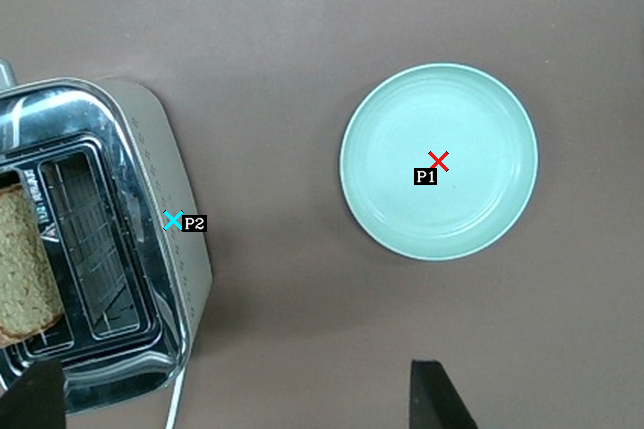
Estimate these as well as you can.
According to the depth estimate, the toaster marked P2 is 47.7 cm from the camera.
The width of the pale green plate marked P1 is 19.9 cm.
